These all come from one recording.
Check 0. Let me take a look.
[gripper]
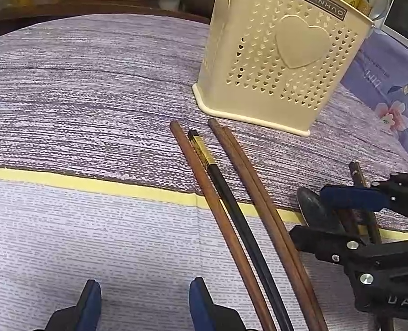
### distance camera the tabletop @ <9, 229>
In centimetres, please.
I'd say 11.7cm.

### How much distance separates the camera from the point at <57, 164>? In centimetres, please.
About 16.1cm from the camera.

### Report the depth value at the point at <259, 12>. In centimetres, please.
Looks like 19.4cm.

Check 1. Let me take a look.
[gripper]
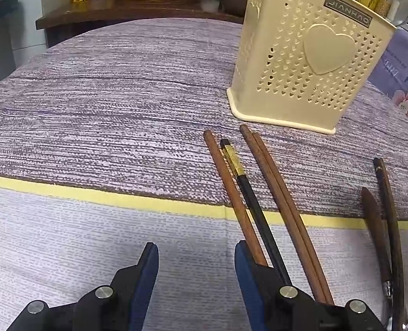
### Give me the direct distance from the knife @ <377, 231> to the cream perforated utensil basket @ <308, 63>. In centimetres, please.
roughly 16.3cm

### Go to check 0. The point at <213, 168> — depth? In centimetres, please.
Approximately 19.5cm.

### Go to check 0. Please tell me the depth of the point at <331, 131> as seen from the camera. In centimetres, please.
Close to 33.4cm.

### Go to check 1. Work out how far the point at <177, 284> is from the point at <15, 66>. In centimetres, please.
Roughly 102.0cm in a straight line.

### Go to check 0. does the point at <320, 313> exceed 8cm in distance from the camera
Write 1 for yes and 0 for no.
1

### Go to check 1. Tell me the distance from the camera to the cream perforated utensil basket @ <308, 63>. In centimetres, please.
The cream perforated utensil basket @ <308, 63> sits about 18.5cm away.

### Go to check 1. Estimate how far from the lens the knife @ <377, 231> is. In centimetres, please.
About 16.7cm.

